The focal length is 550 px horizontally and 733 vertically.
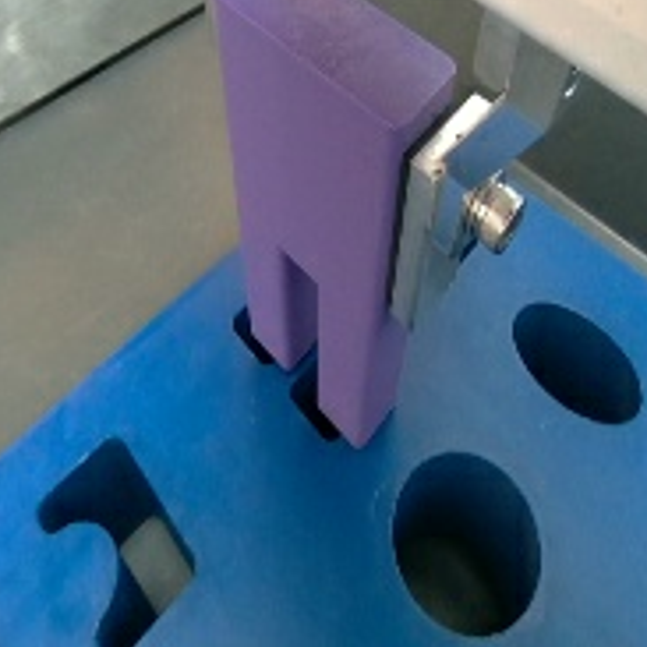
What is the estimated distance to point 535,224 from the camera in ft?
0.742

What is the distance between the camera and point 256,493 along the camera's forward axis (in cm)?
17.5

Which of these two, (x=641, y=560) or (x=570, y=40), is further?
(x=641, y=560)

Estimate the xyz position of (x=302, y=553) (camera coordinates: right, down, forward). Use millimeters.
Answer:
(-6, 51, 165)

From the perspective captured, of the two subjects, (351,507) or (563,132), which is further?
(563,132)

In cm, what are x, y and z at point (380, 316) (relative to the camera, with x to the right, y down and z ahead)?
(1.4, -0.1, 13.9)

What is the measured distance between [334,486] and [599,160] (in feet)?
0.670

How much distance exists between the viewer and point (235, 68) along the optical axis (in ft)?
0.407

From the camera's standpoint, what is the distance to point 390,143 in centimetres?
10.2

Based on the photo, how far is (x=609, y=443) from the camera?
17.9 cm

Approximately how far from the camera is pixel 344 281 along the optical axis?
135 millimetres

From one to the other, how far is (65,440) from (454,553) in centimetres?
14.6

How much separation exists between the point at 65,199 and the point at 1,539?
0.624ft

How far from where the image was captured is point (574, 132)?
291mm

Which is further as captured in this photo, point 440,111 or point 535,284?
point 535,284

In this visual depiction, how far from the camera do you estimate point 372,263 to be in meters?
0.124

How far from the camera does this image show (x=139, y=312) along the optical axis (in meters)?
0.277

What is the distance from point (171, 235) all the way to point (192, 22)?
0.171 m

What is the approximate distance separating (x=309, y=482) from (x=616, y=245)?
0.202 metres

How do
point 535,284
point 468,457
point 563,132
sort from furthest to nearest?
1. point 563,132
2. point 535,284
3. point 468,457

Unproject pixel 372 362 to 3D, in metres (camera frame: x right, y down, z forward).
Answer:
(0.013, 0.008, 0.151)

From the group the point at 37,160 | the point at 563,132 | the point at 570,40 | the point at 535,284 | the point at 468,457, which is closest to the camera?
the point at 570,40

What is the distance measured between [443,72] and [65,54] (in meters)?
0.346
